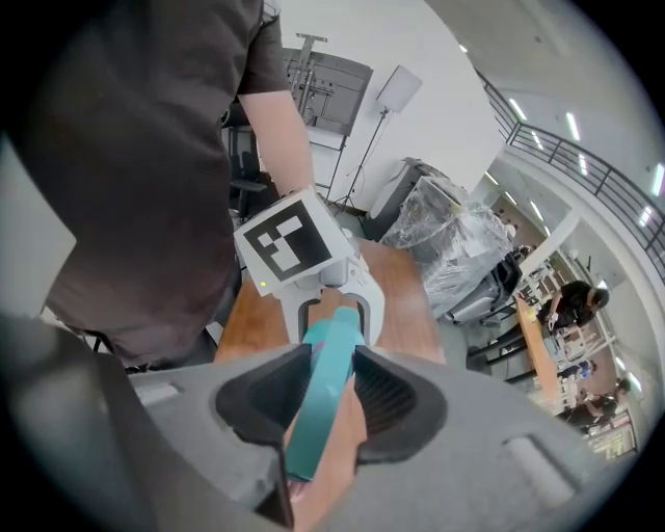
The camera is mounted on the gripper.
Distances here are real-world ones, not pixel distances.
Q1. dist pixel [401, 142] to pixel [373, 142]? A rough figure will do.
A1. 32 centimeters

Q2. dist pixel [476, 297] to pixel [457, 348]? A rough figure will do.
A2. 58 centimeters

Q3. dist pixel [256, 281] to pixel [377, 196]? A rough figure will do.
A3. 205 centimeters

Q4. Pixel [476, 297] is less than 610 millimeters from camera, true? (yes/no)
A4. no

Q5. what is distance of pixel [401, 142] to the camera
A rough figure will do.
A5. 135 centimeters

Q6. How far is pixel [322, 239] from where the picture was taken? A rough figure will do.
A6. 11 centimeters

